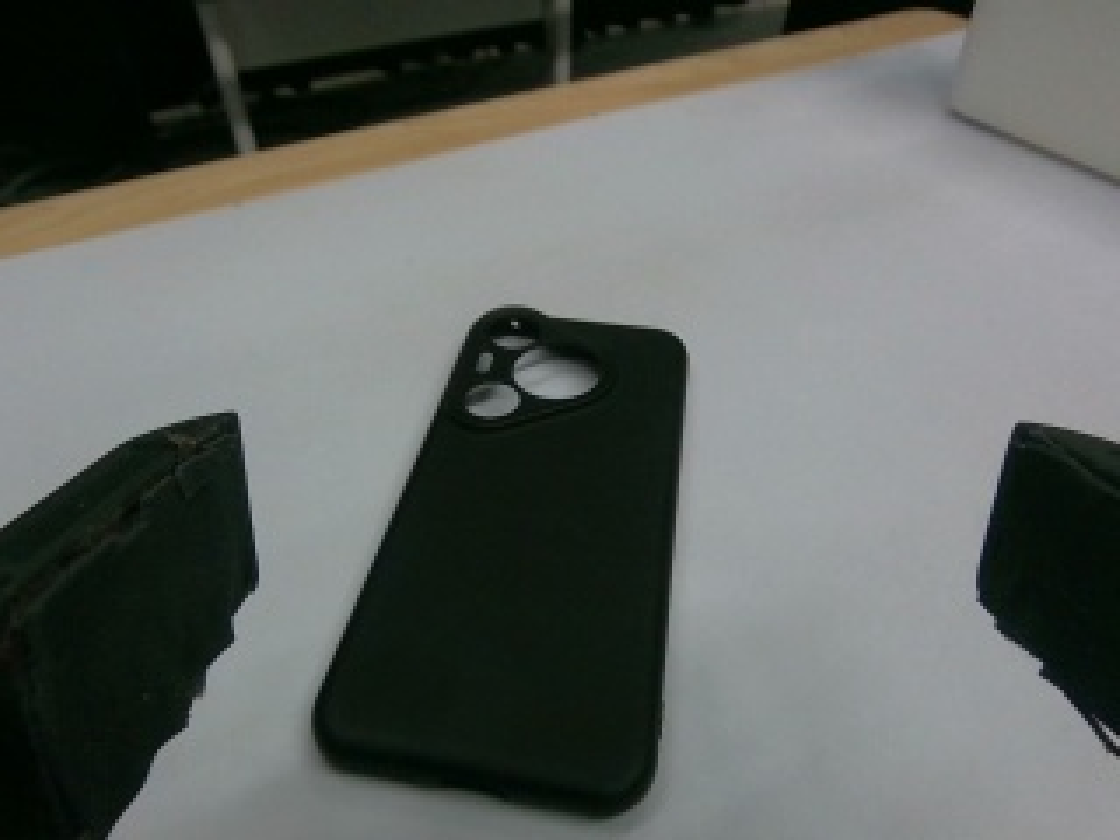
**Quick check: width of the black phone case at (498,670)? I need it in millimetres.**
Best guess: 76 mm.

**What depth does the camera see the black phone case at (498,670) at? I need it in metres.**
Close to 0.176 m.

